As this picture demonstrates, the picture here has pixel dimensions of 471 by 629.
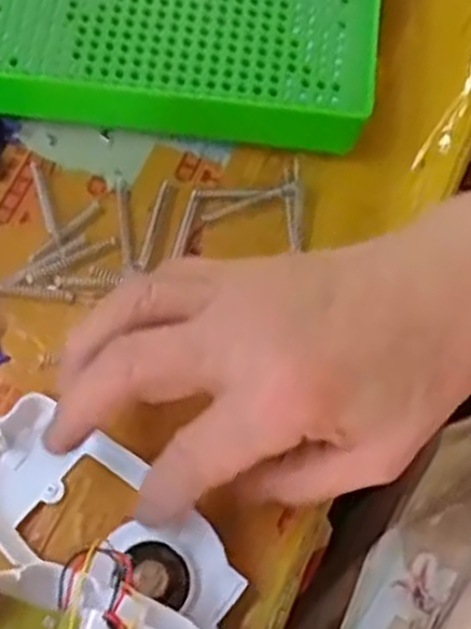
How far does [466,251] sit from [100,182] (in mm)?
166

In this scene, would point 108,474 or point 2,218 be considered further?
point 2,218

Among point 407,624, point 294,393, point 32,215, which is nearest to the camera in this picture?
point 294,393

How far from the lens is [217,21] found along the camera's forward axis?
1.311ft

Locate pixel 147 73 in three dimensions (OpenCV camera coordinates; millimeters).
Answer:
(-40, -109, 389)

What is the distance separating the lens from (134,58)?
1.284 ft

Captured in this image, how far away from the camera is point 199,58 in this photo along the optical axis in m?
0.393

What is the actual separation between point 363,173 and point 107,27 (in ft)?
0.446

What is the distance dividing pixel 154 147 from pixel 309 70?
7.8 centimetres

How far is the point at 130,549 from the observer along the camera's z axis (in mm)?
315

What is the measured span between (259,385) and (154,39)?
197 millimetres

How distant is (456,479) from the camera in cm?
36.4

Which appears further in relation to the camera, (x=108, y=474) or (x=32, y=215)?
(x=32, y=215)

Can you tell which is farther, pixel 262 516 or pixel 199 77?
pixel 199 77

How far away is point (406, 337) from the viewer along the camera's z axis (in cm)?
28.3

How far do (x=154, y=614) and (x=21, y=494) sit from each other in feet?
0.264

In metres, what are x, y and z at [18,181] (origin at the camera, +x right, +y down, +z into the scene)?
(-0.097, -0.059, 0.379)

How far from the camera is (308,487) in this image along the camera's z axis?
305mm

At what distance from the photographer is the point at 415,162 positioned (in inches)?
15.31

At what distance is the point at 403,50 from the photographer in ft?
1.345

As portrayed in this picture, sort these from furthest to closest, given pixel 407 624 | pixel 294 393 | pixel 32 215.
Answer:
pixel 32 215 > pixel 407 624 > pixel 294 393

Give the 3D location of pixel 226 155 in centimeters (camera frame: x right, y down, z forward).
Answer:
(-0.4, -7.1, 38.6)
